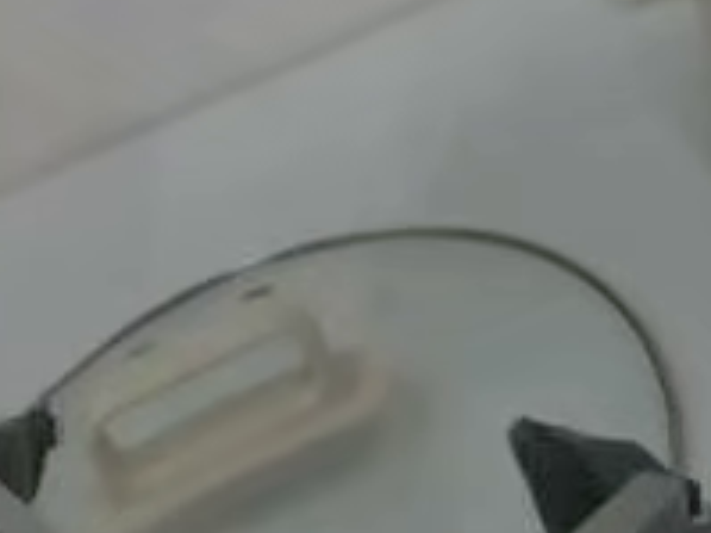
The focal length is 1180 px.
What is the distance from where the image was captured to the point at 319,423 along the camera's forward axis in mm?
385

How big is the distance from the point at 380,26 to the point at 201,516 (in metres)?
0.361

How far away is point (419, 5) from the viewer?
68.8 cm

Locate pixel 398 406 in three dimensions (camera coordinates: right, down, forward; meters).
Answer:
(0.014, 0.048, 0.428)

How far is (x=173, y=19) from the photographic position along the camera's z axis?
678 millimetres

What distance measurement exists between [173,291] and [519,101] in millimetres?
187

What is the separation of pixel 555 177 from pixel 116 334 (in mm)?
208

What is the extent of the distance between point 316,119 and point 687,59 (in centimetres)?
19.4

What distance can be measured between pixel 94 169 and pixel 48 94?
55 mm

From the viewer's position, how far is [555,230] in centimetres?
47.8

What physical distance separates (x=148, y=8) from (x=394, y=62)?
151 millimetres

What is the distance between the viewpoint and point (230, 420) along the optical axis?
374mm

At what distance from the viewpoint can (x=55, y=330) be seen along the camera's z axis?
22.06 inches

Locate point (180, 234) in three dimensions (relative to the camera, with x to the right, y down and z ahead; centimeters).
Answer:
(-8.9, -1.7, 59.0)

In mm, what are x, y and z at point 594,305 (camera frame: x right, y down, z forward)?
(84, 13, 433)

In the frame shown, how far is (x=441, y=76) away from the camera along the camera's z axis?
0.614 meters

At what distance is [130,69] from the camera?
692mm

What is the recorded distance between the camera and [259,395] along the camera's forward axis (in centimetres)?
37.7
